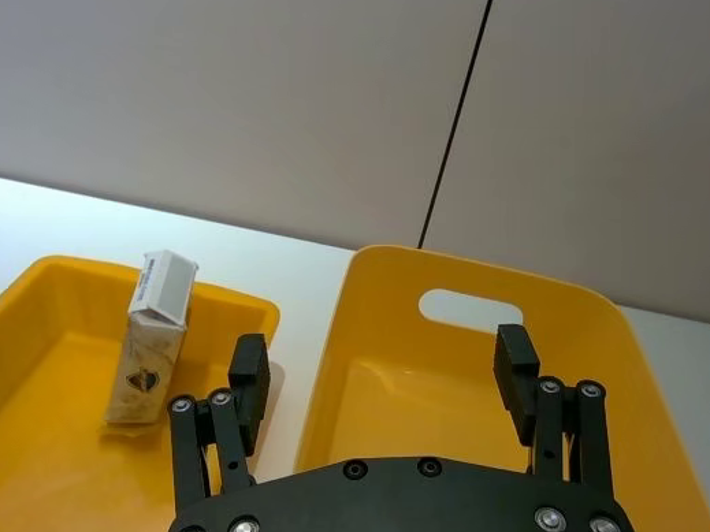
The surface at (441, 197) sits 0.548 m from the camera.
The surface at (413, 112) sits 0.494 m from the camera.
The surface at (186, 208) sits 0.583 m from the camera.
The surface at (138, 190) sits 0.573 m from the camera.
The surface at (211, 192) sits 0.568 m from the camera.
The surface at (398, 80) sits 0.476 m from the camera.
